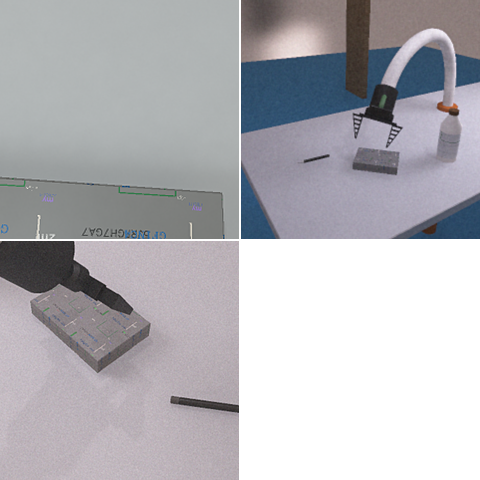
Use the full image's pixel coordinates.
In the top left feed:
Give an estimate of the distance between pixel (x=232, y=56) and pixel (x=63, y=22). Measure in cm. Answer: 8.4cm
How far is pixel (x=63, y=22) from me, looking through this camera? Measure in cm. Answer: 19.3cm
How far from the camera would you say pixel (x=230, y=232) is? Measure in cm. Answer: 16.9cm
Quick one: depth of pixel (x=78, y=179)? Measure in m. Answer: 0.166m
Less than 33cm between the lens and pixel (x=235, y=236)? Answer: yes
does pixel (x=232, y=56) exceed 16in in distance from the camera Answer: no
